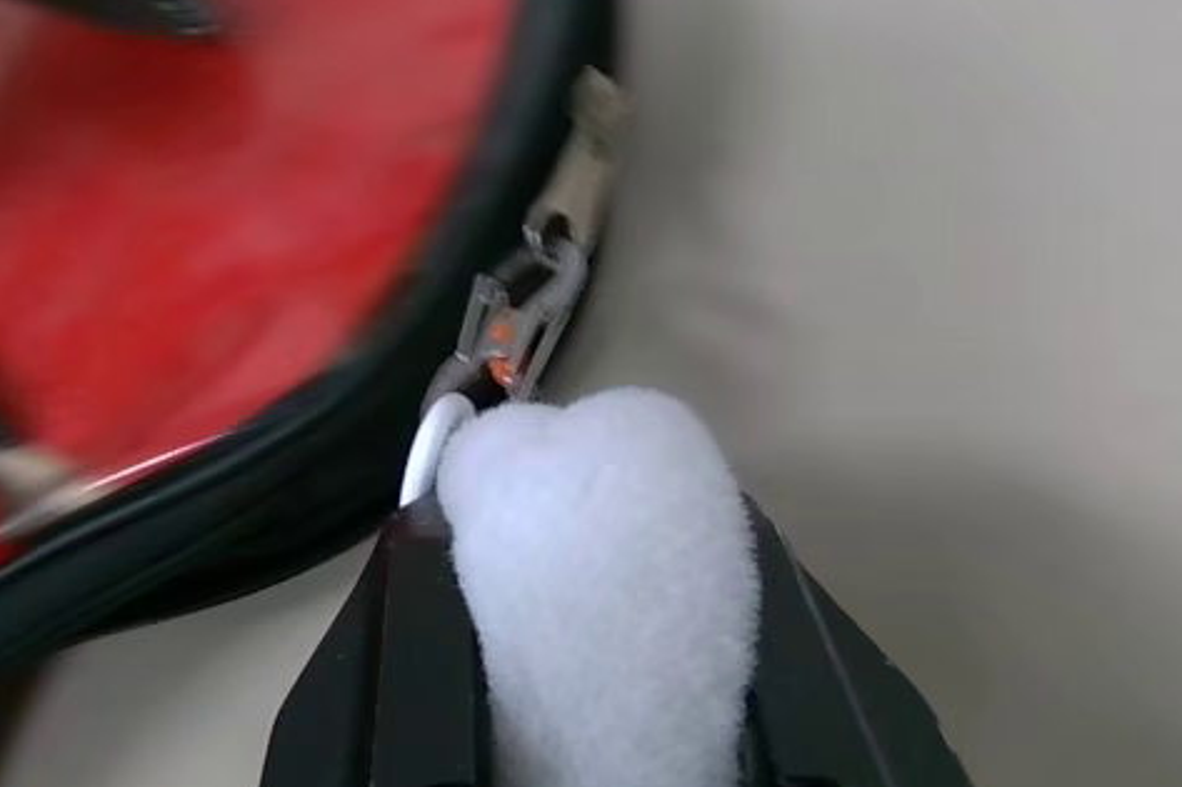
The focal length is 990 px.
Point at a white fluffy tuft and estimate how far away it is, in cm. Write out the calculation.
Pixel: (595, 513)
Edges: (492, 722), (744, 698)
Size in pixels = sqrt((744 - 492)^2 + (722 - 698)^2) = 253 px
Physical size: about 1.6 cm
Depth = focal length * physical size / size in pixels = 990 * 1.6 / 253 = 6.3 cm
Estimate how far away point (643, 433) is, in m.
0.074
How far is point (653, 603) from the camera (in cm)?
6.5
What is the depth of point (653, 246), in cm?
14.8
